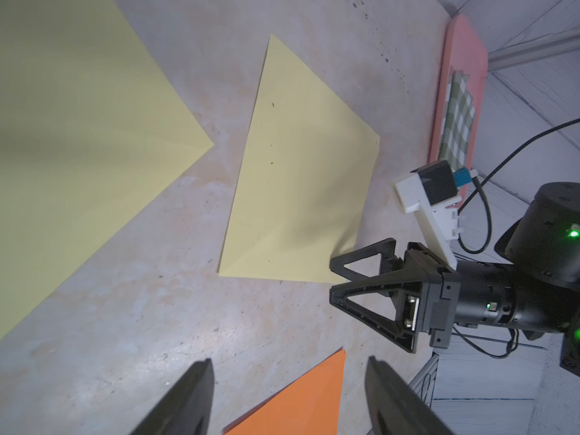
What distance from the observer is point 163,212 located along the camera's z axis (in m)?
0.16

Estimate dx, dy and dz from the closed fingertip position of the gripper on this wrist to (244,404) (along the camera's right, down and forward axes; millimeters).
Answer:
(-43, 121, 142)

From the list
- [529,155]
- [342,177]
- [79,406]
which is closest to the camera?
[79,406]

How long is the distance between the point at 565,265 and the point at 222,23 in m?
0.28

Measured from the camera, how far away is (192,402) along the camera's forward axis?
69 mm

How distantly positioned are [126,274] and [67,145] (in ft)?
0.25

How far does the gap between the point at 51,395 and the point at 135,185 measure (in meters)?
0.12

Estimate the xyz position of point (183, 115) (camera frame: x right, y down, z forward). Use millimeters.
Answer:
(-72, -64, 164)

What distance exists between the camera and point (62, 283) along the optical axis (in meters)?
0.13

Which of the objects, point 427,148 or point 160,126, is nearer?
point 160,126

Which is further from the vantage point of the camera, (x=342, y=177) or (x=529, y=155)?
(x=529, y=155)

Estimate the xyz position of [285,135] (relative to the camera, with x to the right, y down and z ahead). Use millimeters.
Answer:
(-4, -69, 226)

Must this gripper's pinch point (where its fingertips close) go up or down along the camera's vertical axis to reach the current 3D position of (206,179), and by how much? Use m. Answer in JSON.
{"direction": "up", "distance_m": 0.081}

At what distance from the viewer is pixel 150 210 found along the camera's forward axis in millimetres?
158

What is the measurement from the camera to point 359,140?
0.30 m

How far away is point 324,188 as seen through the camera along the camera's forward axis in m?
0.27

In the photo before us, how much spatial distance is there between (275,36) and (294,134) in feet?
0.24

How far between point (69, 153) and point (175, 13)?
0.10 m

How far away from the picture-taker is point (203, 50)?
0.17 meters

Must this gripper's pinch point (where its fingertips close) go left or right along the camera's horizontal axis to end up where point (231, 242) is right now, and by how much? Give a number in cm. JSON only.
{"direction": "left", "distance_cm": 4.6}

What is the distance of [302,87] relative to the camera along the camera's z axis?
232 millimetres

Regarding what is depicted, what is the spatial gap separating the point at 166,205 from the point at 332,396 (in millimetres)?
344

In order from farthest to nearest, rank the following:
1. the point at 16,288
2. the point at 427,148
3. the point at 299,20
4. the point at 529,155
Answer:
the point at 529,155
the point at 427,148
the point at 299,20
the point at 16,288

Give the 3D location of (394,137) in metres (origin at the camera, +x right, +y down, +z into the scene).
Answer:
(0.150, -0.107, 0.360)

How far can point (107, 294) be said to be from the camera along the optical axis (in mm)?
147

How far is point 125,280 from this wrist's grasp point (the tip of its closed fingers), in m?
0.12

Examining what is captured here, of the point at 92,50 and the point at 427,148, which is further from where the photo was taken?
the point at 427,148
